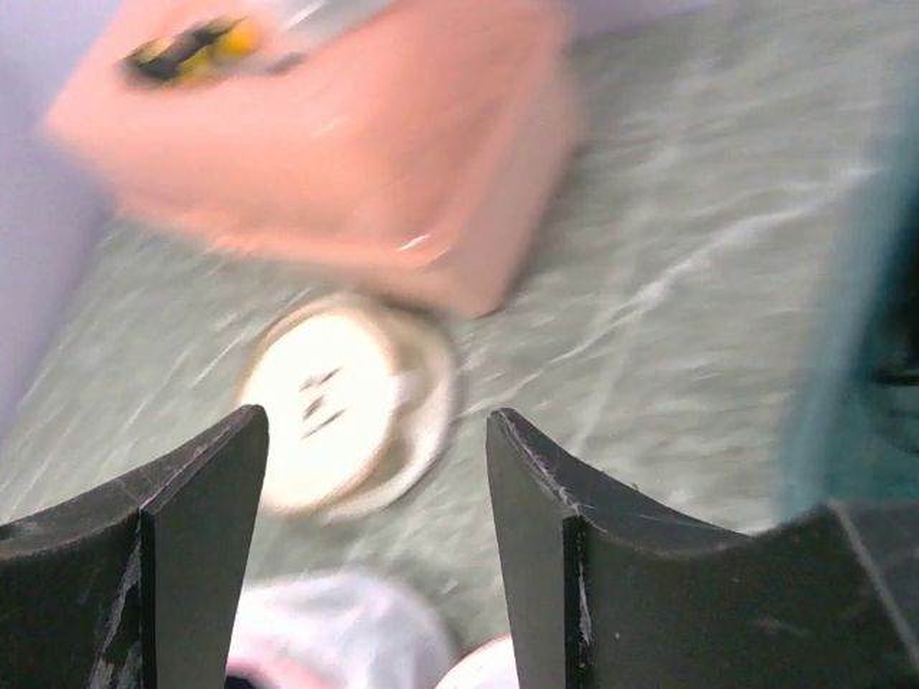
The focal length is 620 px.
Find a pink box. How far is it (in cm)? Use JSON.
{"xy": [366, 165], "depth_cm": 33.9}
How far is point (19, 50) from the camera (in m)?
0.770
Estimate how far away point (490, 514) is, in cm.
40.3
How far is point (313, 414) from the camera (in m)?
0.470
